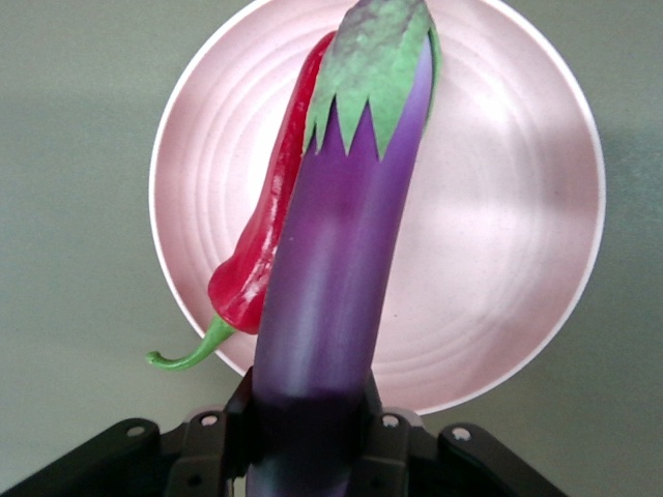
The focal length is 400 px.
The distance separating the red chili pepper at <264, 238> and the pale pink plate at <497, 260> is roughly 10.7 centimetres.
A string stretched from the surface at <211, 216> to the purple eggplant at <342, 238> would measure 10.7 centimetres.
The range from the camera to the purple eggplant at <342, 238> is 11.3 centimetres.
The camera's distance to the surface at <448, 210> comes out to 18.6 centimetres.
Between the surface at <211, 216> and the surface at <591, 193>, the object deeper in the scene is the surface at <211, 216>.
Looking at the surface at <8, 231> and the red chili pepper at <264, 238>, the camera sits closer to the red chili pepper at <264, 238>.
